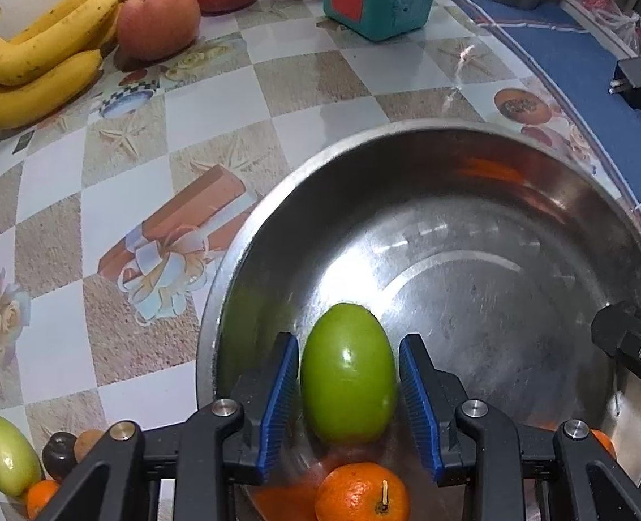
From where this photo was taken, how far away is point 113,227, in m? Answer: 0.177 metres
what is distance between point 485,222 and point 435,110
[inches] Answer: 3.4 inches
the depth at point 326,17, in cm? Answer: 25.2 centimetres
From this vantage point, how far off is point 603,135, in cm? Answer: 20.5 centimetres
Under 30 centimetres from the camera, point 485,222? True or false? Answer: true
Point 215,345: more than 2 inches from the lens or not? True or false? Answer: true
